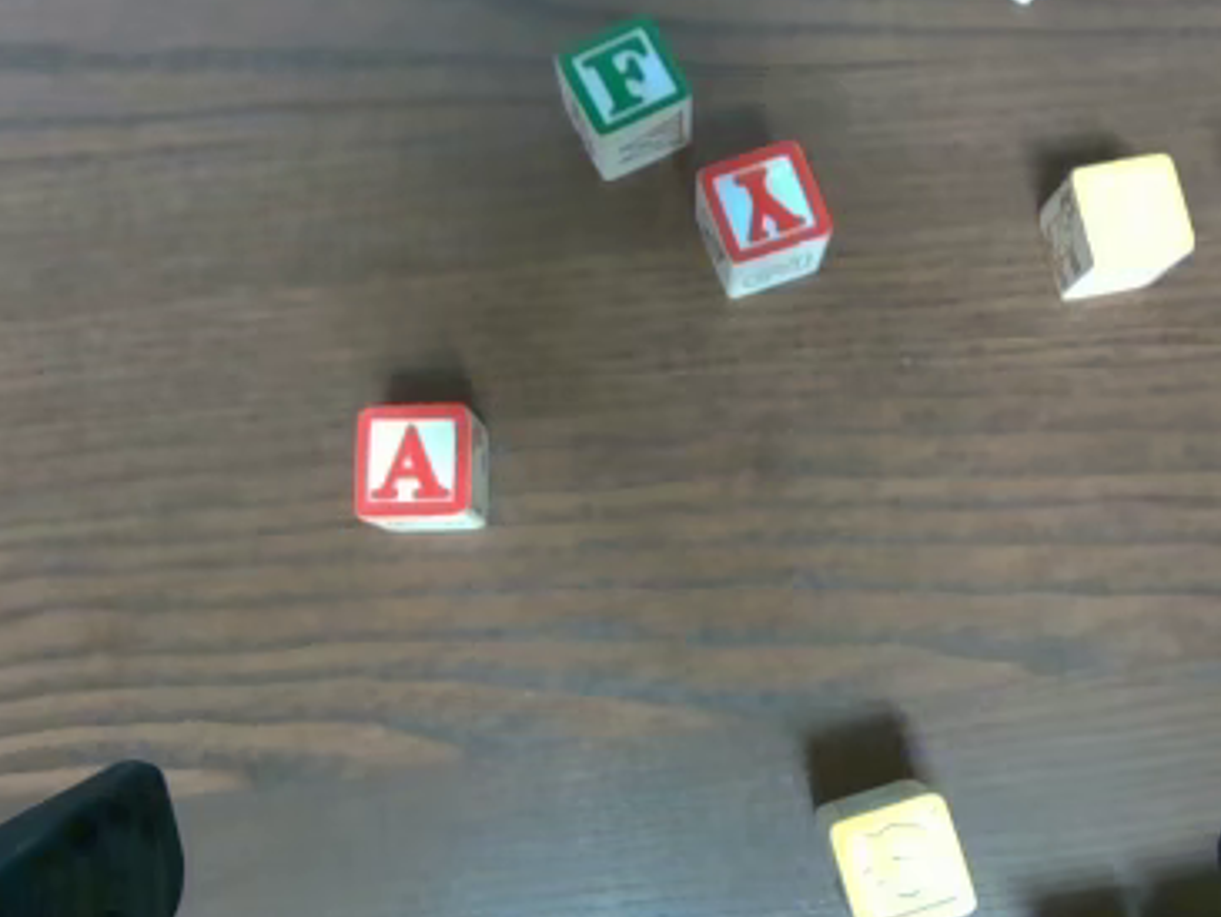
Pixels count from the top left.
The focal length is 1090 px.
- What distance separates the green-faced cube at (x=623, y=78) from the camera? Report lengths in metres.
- 0.307 m
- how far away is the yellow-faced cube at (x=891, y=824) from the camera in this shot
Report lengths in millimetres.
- 270 mm
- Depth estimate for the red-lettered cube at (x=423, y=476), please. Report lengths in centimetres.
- 28.4 cm
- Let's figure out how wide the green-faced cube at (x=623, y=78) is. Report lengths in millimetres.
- 34 mm
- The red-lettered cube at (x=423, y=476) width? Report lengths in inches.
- 1.3 in
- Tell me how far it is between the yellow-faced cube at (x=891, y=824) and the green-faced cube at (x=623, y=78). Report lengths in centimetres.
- 21.3 cm
